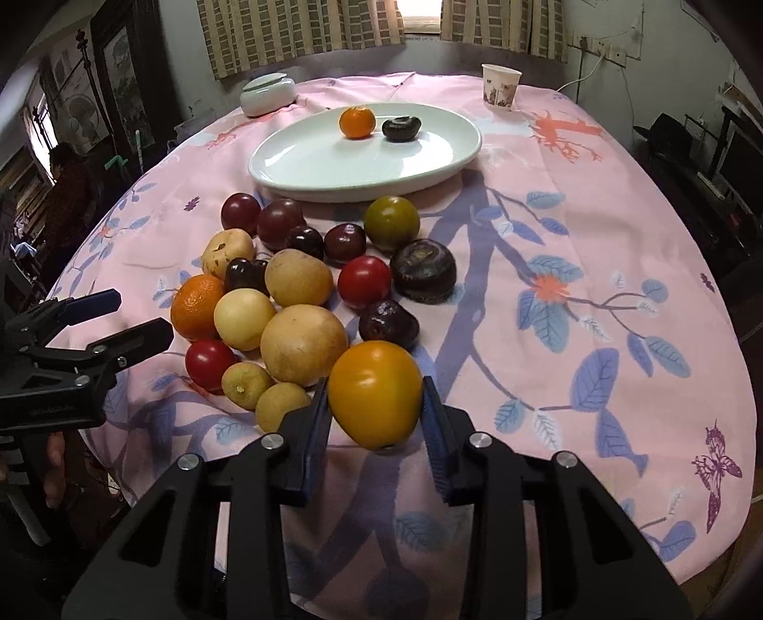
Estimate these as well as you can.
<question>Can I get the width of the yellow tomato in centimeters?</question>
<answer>3.5 cm</answer>
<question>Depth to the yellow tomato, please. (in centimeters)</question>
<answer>9.7 cm</answer>
